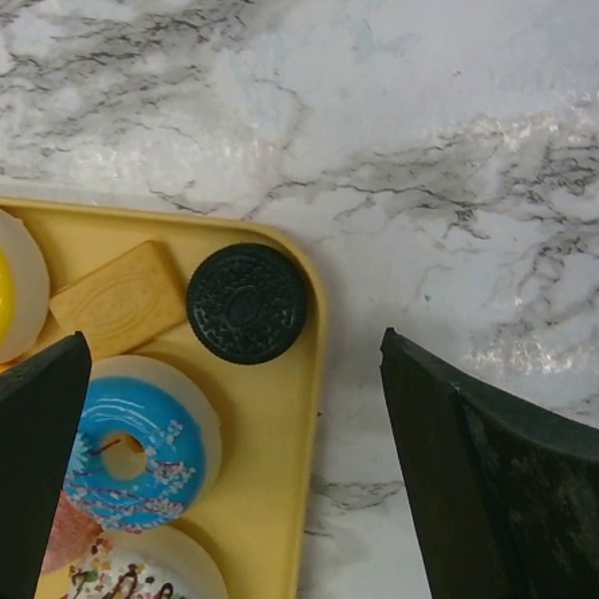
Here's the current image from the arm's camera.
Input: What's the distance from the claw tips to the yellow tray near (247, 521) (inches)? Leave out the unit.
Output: 4.3
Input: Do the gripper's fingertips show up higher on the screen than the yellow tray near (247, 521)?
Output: yes
